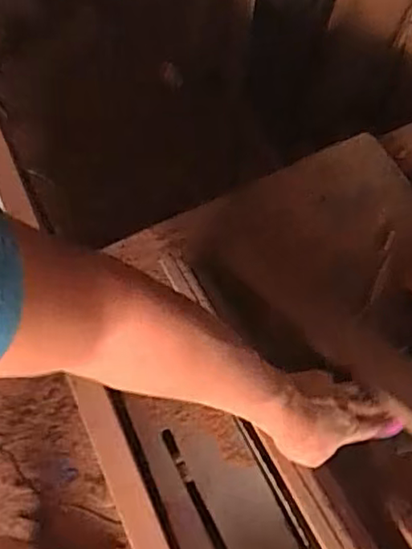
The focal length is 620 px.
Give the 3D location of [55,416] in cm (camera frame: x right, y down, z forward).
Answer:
(-31.0, 29.8, 137.7)

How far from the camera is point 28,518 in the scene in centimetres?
128.9

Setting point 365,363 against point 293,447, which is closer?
point 293,447

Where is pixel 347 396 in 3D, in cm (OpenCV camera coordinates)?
(15.2, 12.9, 65.2)

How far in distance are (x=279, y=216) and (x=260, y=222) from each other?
0.101 ft

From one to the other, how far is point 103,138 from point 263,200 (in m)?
1.118

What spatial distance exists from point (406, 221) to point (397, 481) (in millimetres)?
380

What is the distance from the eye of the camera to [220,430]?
78.2cm

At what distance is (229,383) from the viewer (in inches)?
19.88

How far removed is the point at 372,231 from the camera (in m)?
0.911

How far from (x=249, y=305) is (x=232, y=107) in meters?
1.079

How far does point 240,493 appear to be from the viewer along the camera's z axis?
751 mm

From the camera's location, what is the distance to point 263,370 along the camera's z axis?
21.27 inches

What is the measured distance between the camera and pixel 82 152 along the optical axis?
6.631 ft

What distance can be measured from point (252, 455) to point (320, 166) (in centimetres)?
46.0

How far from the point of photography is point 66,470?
4.309ft

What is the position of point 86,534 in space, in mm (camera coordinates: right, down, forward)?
(-211, 471, 1195)

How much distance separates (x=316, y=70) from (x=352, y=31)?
0.176 meters

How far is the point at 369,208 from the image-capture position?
0.928 metres
